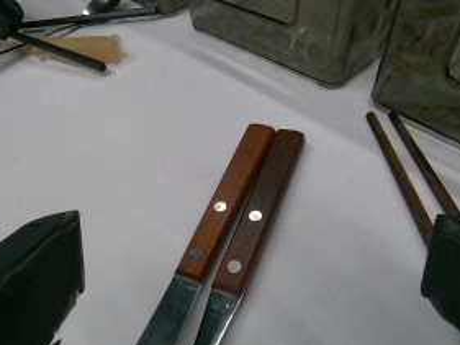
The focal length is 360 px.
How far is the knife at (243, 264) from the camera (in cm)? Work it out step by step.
Real size ~ 1.3 cm
Edges: (225, 256), (253, 269)
Size in pixels = sqrt((253 - 225)**2 + (269 - 256)**2) = 31 px
Depth = focal length * real size / size in pixels = 360 * 1.3 / 31 = 15.1 cm
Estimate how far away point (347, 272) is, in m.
0.15
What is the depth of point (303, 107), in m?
0.22
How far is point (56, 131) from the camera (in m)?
0.23
